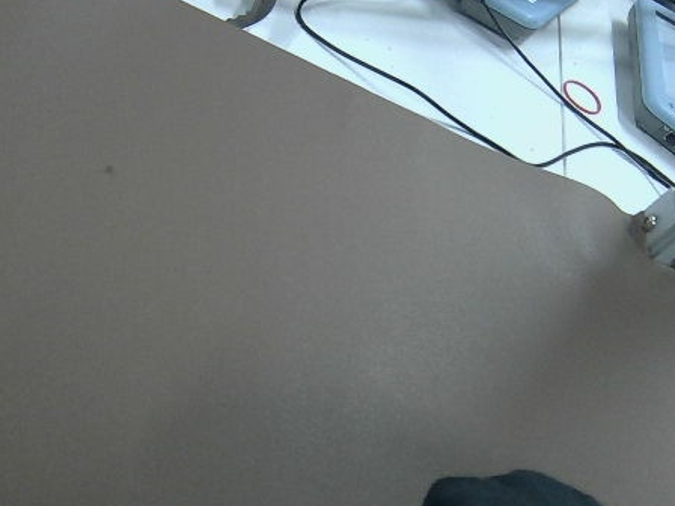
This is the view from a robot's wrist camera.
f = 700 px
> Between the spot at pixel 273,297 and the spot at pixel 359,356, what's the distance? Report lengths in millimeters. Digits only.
38
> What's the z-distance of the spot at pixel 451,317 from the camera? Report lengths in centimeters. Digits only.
28.6
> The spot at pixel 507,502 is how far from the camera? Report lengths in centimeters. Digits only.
18.9
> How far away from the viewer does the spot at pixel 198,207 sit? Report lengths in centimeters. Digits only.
26.6
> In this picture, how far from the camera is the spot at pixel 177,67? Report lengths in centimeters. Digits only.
30.6
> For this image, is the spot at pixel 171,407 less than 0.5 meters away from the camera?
yes
